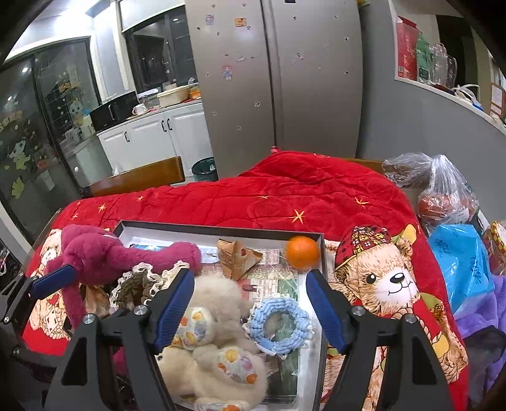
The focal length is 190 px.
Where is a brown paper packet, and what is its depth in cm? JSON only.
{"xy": [237, 256], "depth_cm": 20.0}
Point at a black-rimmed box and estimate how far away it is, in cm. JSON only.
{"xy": [221, 230], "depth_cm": 24.1}
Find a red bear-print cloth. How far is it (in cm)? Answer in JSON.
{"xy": [285, 196], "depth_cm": 32.2}
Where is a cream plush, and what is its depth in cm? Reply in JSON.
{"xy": [215, 335], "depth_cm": 11.5}
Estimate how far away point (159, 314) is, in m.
0.071
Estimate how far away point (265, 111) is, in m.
0.932
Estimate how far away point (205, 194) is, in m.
0.357
